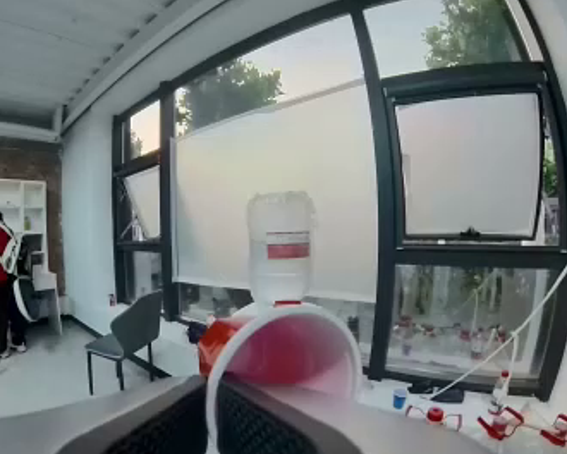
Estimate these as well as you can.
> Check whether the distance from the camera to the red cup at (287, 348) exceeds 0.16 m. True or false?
false
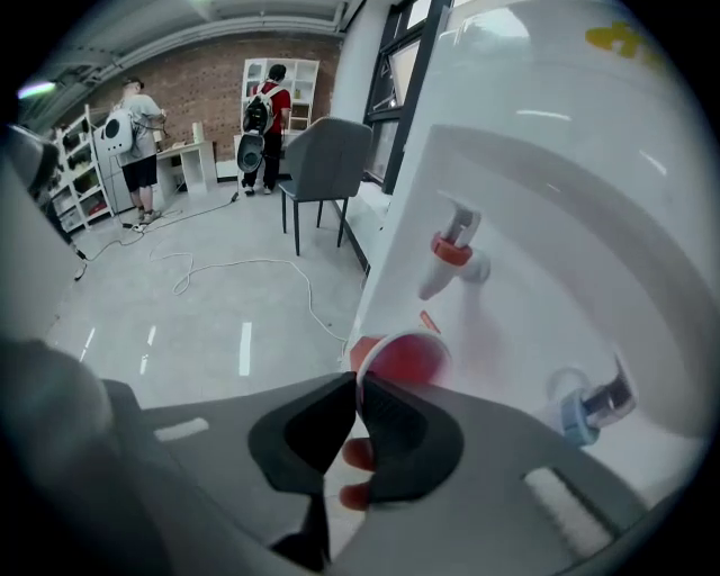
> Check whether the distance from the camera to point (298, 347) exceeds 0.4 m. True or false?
true
